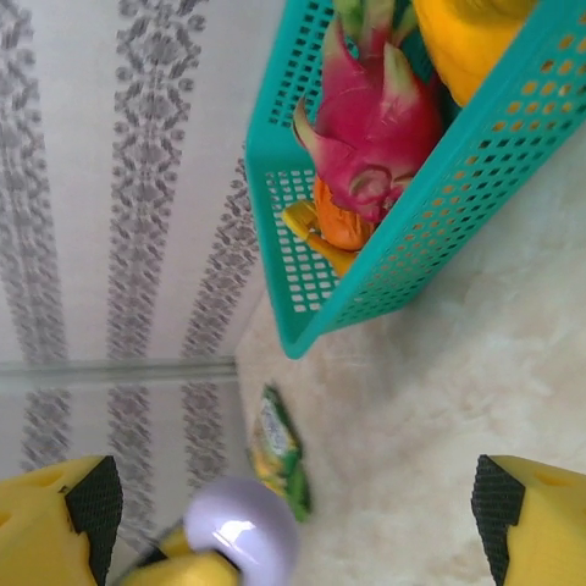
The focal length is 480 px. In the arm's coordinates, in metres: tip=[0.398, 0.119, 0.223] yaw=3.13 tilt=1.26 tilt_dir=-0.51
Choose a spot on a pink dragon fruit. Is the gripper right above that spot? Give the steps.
Pink dragon fruit: pixel (377, 125)
Where the gripper would land: right of the picture
Gap right in the picture ~ -0.186 m
Gap up in the picture ~ 0.155 m
Picture right, in the arm's axes = (cos(yaw), sin(yaw)) = (cos(3.13), sin(3.13)) = (-1.000, 0.012)
Picture up, in the arm's axes = (-sin(yaw), cos(yaw)) = (-0.012, -1.000)
Move = gap right * picture right + gap up * picture up = -0.186 * (-1.000, 0.012) + 0.155 * (-0.012, -1.000) = (0.184, -0.157) m
Goal = tip + move = (0.398, 0.119) + (0.184, -0.157) = (0.582, -0.038) m
Length of the move = sqrt(0.184**2 + (-0.157)**2) = 0.242 m
Lined up (within 0.02 m)? 0.242 >= 0.02, so no
